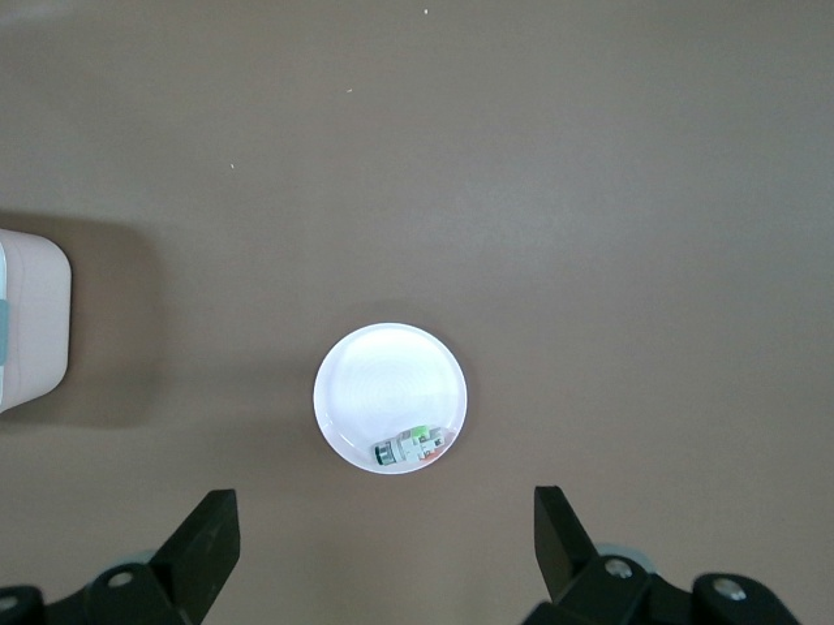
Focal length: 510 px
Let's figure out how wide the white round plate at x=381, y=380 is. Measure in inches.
around 7.2 in
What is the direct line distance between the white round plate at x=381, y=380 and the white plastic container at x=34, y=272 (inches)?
around 15.7 in
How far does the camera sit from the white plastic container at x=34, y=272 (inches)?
around 21.4 in
